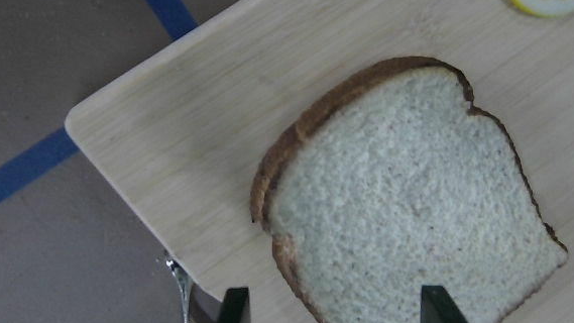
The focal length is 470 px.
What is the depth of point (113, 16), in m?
0.152
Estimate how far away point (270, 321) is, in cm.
19.0
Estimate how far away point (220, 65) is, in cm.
15.4
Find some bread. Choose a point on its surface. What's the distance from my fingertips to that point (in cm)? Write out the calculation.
Where the fingertips would meet: pixel (334, 313), depth ~ 16.0 cm
Bread: pixel (392, 191), depth ~ 17.5 cm
Ahead = object depth - fingertip depth = 17.5 - 16.0 = 1.5 cm
Right of the fingertips ~ 2.3 cm
Down from the fingertips ~ -4.0 cm
Distance = sqrt(ahead**2 + right**2 + down**2) = sqrt(1.5**2 + 2.3**2 + (-4.0)**2) = 4.9 cm
